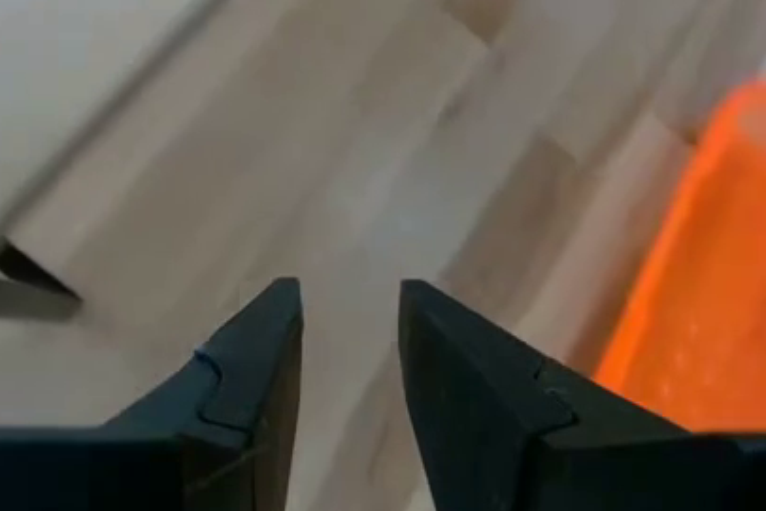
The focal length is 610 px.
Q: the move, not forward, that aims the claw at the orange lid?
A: 21.8 cm to the right, 11.2 cm down
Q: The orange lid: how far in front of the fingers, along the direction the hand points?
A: 16.7 cm
